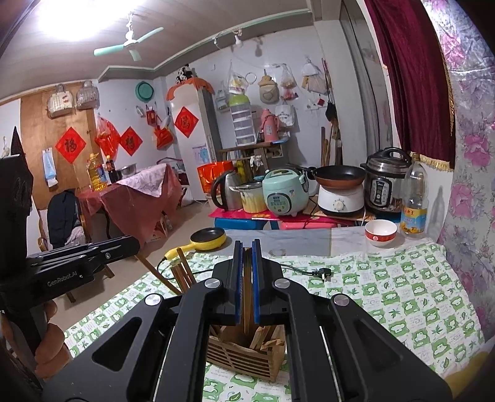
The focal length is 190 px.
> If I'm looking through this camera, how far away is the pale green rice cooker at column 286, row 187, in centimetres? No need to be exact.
About 83 centimetres.
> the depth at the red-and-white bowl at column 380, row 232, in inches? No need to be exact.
Maybe 20 inches.
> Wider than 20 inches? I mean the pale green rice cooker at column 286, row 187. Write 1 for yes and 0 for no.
0
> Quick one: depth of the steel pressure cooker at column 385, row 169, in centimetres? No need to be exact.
The depth is 64 centimetres.
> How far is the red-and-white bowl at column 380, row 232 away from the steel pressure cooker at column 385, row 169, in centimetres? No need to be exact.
Around 30 centimetres.
